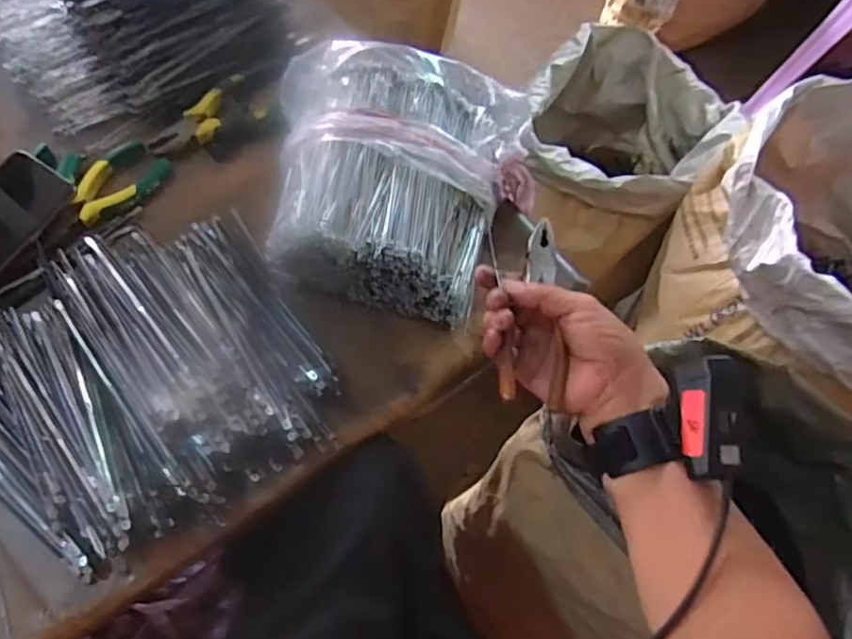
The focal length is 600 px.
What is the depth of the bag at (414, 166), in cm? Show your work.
Endpoints: (398, 44), (398, 314)
Physical size ≈ 22.6 cm
Apparent size = 314 - 44 = 270 px
Depth = focal length * physical size / apparent size = 600 * 22.6 / 270 = 50.2 cm
